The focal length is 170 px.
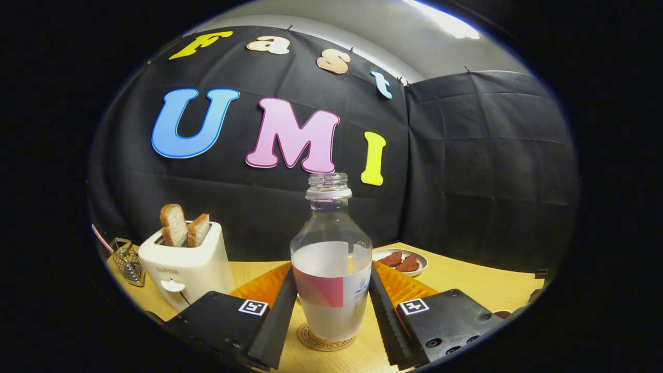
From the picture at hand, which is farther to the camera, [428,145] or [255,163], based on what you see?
[428,145]

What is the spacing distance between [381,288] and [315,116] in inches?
26.01

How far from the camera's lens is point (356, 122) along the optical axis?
0.727m

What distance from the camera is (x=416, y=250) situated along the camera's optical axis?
592 mm

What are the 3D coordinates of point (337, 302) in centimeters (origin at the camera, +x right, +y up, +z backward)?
(0.1, -9.3, -10.1)

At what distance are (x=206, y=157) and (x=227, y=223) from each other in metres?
0.240

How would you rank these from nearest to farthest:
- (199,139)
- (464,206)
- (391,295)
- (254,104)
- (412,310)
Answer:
1. (412,310)
2. (391,295)
3. (199,139)
4. (254,104)
5. (464,206)

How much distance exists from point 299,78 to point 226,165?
19.65 inches

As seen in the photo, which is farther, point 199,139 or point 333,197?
point 199,139

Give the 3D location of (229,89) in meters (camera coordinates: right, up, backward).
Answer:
(-0.371, 0.413, -0.385)

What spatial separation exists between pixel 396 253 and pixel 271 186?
489 mm

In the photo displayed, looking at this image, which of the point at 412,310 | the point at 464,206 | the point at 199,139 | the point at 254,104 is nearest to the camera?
the point at 412,310

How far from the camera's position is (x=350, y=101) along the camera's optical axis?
2.306ft

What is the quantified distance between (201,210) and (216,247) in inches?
12.08

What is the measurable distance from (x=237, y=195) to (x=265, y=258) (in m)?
0.261

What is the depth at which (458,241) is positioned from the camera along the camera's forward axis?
0.770m

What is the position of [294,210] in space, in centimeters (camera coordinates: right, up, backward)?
(-14.4, -6.8, -56.7)

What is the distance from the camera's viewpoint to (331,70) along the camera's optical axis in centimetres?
63.1

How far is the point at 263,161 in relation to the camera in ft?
1.619

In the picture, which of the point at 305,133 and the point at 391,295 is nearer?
the point at 391,295

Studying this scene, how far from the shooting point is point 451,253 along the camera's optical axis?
789 mm

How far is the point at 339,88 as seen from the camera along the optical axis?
660 millimetres

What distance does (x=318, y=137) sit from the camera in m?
0.609
